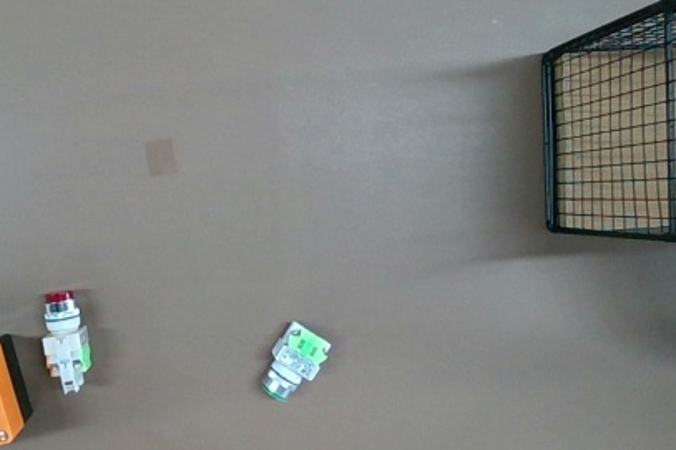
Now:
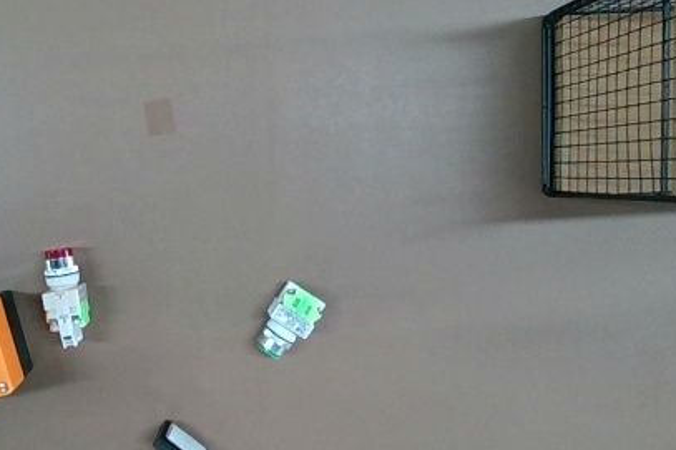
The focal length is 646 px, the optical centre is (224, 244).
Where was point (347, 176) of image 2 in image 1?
[351, 215]
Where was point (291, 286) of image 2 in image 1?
[296, 327]
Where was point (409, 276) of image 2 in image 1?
[415, 315]
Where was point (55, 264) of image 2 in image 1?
[56, 308]
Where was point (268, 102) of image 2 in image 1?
[270, 141]
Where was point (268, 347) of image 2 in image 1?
[273, 390]
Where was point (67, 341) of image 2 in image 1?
[68, 386]
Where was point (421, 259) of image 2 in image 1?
[426, 298]
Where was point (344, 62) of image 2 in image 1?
[346, 101]
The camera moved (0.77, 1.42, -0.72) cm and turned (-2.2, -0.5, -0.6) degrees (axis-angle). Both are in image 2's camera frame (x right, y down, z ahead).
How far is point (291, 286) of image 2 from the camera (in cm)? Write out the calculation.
Match in image 1: (296, 327)
Lens distortion: small
With the camera's turn undone = (296, 327) rotated by (2.2, 0.5, 0.6) degrees = (301, 303)
Shift in y = 303 − 286 = 17 px
Pixels from centre = 303 − 244 = 59 px
Depth = (focal length × move down − pixels from centre × move ahead) / shift = (646 × 1.42 − 59 × (-0.72)) / 17 = (917.32 − (-42.48)) / 17 = 959.8 / 17 = 56.5 cm
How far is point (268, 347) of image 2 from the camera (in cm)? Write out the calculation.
Match in image 1: (273, 390)
Lens distortion: small
With the camera's turn undone = (273, 390) rotated by (2.2, 0.5, 0.6) degrees = (277, 365)
Shift in y = 365 − 347 = 18 px
Pixels from centre = 365 − 244 = 121 px
Depth = (focal length × move down − pixels from centre × move ahead) / shift = (646 × 1.42 − 121 × (-0.72)) / 18 = (917.32 − (-87.12)) / 18 = 1004.44 / 18 = 55.8 cm
